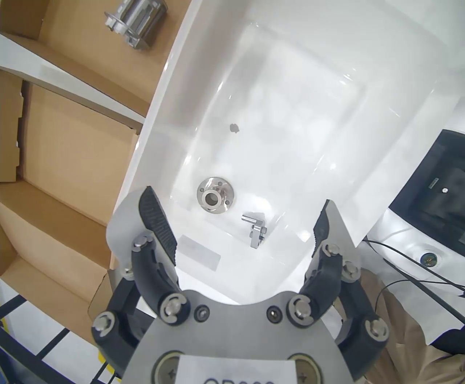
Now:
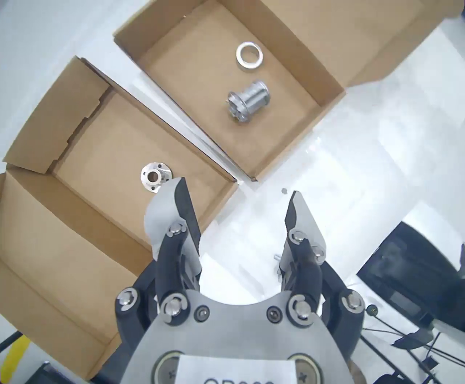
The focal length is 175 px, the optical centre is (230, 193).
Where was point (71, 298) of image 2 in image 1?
[74, 281]
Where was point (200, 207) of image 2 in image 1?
hidden
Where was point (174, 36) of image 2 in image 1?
out of view
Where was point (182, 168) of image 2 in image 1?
[109, 137]
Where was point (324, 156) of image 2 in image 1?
[282, 54]
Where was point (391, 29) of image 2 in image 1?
out of view
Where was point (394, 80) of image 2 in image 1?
out of view
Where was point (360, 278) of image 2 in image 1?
[412, 222]
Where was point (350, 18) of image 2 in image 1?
out of view
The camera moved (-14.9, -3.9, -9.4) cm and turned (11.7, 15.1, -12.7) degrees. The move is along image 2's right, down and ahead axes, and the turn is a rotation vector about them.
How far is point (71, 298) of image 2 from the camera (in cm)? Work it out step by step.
In image 1: (74, 281)
Lens distortion: too large to triangulate
Depth by eye ≈ 30.3 cm
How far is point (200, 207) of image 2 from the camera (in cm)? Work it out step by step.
In image 1: hidden, so can't triangulate
Depth by eye ≈ 33.0 cm
